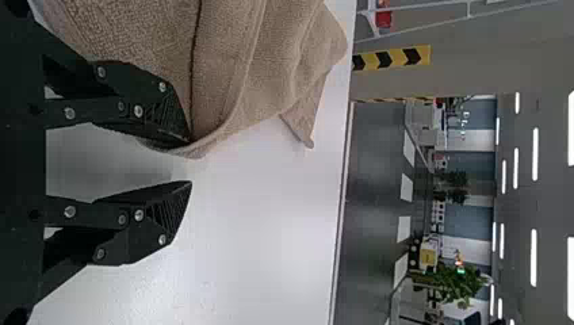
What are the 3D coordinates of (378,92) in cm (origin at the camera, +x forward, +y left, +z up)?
(262.2, -77.7, 61.2)

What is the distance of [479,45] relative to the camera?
178.5 centimetres

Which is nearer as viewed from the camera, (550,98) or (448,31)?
(448,31)

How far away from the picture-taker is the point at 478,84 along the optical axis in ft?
7.324

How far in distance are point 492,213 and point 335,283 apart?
12484 mm

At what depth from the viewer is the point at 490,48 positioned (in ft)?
5.782

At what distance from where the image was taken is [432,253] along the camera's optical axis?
7.596m

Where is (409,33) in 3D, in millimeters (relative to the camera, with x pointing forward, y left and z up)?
(1974, -798, 866)

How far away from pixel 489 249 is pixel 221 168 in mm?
15146

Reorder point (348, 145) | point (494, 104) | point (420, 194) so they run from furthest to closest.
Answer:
point (494, 104)
point (420, 194)
point (348, 145)

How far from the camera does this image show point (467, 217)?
12.781 metres

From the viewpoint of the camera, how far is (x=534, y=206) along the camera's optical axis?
697.9 cm

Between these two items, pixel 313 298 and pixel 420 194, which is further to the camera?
pixel 420 194

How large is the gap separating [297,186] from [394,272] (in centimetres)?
644.9

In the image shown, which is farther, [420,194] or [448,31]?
[420,194]

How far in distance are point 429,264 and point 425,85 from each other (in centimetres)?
666.4

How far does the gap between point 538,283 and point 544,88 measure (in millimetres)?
6253

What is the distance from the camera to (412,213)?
782.6cm

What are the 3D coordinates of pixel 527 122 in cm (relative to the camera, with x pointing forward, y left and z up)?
(785.6, -636.6, 104.5)

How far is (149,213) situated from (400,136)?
6.222 m

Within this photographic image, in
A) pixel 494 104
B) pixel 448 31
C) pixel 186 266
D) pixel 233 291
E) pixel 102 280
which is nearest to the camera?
pixel 102 280

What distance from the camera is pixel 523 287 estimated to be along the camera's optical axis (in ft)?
24.348

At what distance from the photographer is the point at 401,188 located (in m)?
6.276
